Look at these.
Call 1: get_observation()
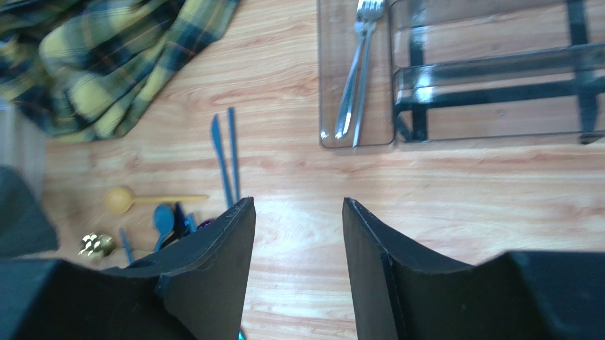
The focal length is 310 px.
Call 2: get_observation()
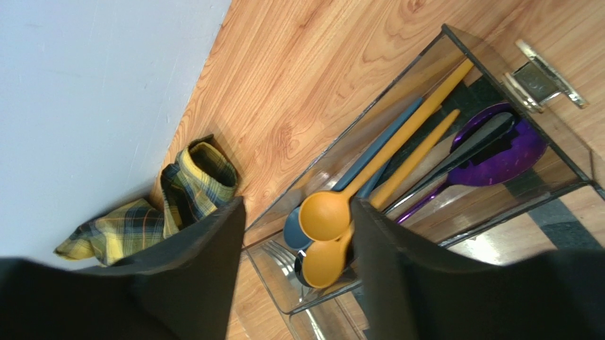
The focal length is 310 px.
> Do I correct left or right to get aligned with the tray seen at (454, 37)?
right
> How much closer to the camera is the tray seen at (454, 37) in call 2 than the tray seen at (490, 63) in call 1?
224 millimeters
